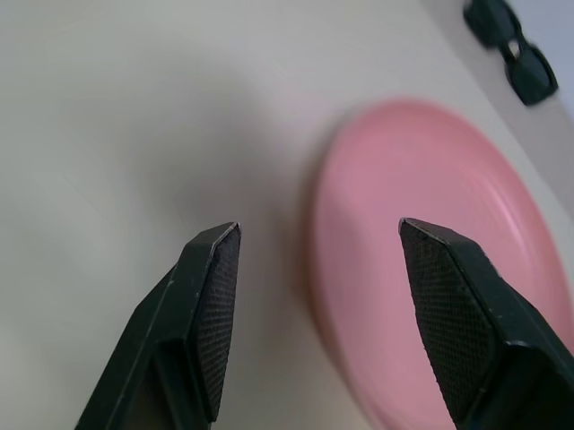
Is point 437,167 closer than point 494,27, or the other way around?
point 437,167

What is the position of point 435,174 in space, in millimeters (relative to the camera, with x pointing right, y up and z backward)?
(100, 25, -228)

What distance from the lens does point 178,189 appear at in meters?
0.135

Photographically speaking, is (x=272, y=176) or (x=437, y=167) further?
(x=437, y=167)

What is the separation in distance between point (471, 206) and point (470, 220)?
0.42 inches

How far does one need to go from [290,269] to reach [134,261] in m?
0.058

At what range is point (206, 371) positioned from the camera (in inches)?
2.63

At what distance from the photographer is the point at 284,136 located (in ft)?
0.562

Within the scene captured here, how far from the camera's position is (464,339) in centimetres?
6.7

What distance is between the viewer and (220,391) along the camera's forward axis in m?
0.076

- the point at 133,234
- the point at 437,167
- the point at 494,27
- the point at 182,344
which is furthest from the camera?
the point at 494,27

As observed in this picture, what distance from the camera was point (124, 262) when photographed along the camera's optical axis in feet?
0.381

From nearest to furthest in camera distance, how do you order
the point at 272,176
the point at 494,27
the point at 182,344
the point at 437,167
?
the point at 182,344, the point at 272,176, the point at 437,167, the point at 494,27

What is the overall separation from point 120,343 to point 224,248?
0.032 m

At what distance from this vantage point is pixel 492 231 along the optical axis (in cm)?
23.8

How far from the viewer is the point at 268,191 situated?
154mm

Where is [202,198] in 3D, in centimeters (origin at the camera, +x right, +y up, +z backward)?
(-3.1, 0.6, -13.8)

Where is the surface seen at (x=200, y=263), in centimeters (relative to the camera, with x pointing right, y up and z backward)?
(-1.6, -1.0, -7.2)

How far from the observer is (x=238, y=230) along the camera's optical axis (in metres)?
0.113

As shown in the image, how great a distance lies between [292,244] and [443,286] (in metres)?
0.078

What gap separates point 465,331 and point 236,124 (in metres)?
0.125

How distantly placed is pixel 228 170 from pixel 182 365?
0.098 m

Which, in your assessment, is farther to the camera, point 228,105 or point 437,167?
point 437,167
